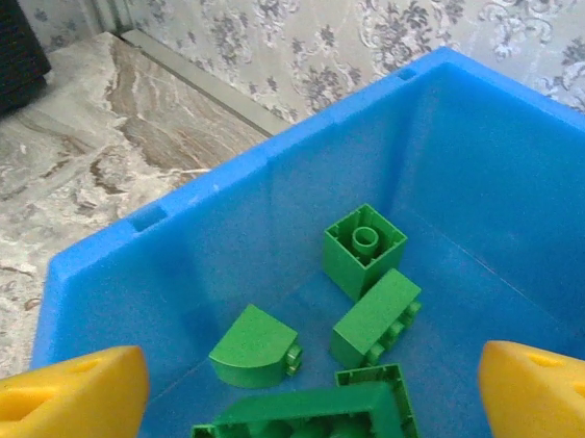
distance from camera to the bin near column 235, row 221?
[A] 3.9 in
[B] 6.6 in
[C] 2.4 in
B
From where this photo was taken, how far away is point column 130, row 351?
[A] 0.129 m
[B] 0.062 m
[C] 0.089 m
C
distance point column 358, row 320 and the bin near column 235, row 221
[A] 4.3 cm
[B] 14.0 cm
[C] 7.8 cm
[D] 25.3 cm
C
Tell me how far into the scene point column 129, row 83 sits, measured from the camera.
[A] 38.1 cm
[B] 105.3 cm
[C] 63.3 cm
A
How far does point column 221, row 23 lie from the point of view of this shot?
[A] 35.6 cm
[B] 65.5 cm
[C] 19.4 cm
A
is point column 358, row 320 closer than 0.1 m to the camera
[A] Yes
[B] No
B
